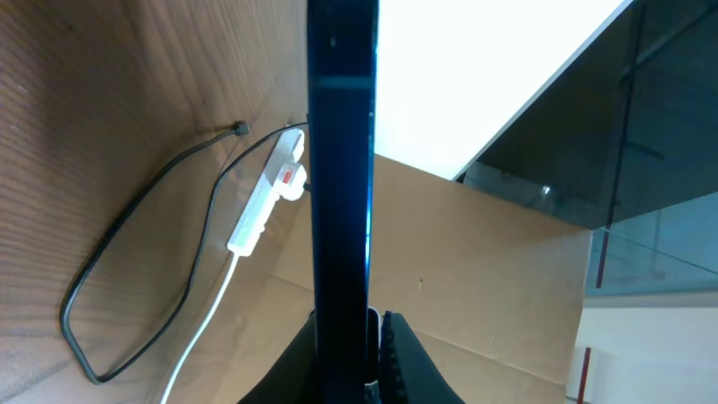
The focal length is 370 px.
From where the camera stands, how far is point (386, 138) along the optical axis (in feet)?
3.123

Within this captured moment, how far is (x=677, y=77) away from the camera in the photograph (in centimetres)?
151.0

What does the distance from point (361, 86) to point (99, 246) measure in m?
0.271

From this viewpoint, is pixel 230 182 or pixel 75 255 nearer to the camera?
pixel 75 255

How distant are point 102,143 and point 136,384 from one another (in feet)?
0.995

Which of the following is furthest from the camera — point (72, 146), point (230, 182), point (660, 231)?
point (660, 231)

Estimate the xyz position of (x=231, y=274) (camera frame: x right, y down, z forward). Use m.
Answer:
(-0.191, 0.106, 0.534)

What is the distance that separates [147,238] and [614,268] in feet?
9.317

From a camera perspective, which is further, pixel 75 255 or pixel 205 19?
pixel 205 19

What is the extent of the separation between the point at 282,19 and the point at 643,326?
2.156m

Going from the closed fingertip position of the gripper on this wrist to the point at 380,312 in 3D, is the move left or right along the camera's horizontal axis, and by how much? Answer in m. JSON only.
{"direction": "right", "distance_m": 0.049}

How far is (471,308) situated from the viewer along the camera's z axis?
921 mm

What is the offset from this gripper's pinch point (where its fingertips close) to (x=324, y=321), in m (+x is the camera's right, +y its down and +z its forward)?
(-0.005, -0.014, -0.035)

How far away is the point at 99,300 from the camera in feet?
0.889

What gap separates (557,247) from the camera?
96.2 cm

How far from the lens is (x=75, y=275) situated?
0.235m

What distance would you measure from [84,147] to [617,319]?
7.289ft

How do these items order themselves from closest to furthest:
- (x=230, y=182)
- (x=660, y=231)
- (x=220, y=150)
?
(x=220, y=150)
(x=230, y=182)
(x=660, y=231)

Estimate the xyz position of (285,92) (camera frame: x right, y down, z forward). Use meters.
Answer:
(-0.104, -0.150, 0.500)

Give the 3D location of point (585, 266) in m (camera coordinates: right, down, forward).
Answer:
(0.587, 0.169, 0.949)

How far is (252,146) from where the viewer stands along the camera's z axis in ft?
1.489

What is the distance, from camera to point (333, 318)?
0.060m

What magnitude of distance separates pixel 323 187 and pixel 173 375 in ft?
1.729

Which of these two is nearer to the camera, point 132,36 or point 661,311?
point 132,36

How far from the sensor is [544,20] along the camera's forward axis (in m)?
0.492

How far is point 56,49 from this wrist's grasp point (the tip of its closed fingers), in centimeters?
18.8

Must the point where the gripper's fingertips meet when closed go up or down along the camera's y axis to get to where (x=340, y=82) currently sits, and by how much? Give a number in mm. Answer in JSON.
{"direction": "up", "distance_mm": 49}
